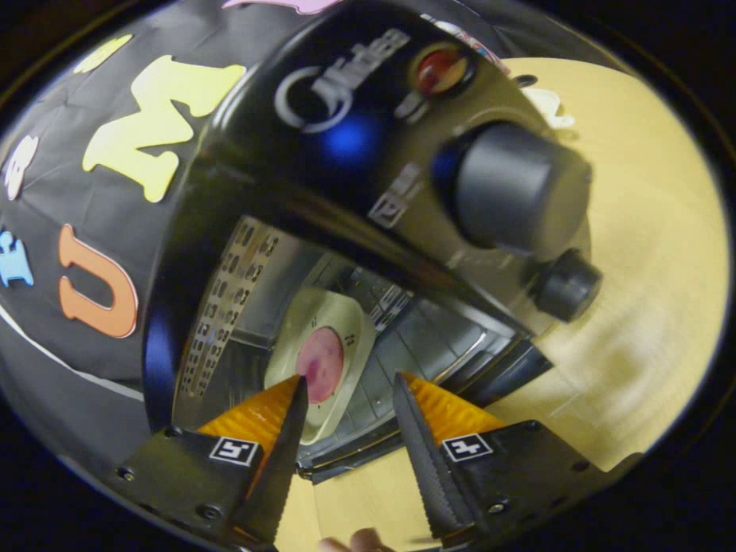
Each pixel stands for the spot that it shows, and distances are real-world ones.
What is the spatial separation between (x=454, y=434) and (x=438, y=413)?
1.6 centimetres

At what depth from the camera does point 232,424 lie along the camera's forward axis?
0.071 metres

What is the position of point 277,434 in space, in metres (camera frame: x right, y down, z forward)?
(-0.030, 0.064, 0.070)

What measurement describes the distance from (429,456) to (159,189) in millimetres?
510

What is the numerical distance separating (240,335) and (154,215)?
1.040 feet

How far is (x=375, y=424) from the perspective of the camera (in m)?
0.177

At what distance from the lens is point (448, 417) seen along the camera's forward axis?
8.4cm

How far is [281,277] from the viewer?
45.7 cm

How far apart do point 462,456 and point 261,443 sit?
0.064 metres

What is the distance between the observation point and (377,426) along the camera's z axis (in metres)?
0.176

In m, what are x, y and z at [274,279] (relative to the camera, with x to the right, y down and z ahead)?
(-0.173, 0.008, 0.453)

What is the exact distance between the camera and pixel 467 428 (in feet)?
0.246

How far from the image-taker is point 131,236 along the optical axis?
30.1 centimetres

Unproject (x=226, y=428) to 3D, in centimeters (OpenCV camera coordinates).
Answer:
(-5.0, 6.4, 6.8)

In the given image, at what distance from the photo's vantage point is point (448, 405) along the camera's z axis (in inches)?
3.66

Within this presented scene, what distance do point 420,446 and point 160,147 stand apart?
55.1cm

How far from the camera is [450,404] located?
3.70 inches
